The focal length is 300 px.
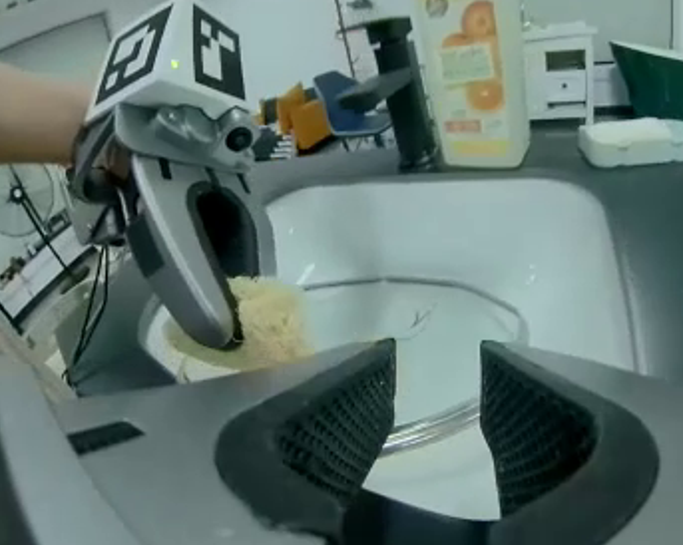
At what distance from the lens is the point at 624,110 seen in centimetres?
148.1

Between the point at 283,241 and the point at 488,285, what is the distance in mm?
301

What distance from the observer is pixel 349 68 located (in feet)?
8.458

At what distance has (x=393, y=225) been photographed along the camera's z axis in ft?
1.311

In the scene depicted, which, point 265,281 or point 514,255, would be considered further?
point 514,255

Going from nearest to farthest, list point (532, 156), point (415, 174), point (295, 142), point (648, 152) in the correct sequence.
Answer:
point (648, 152) < point (532, 156) < point (415, 174) < point (295, 142)

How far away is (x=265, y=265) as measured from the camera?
0.201m

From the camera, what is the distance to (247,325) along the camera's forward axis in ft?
0.505

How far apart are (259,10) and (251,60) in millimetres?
627

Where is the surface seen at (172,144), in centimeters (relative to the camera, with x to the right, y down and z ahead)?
(-9.9, -6.5, 15.9)

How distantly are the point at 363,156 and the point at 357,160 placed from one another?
0.045 feet

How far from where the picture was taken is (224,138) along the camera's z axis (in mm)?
178

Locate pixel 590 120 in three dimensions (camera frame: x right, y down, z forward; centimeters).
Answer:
(177.1, -106.2, 148.1)

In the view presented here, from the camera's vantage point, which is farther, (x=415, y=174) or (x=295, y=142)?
(x=295, y=142)

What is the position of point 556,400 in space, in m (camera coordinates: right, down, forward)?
(0.053, 0.037, 0.066)

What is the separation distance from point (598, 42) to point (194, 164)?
9.815 feet

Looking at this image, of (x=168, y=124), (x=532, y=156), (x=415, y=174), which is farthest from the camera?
(x=415, y=174)

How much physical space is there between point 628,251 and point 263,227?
26.0 cm

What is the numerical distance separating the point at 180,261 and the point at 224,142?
3.16 inches

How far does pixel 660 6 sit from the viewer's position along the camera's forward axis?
83.6 centimetres

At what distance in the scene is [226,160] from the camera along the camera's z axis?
19.1 cm

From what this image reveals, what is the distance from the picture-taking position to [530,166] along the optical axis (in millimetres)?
264

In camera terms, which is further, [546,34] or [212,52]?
[546,34]
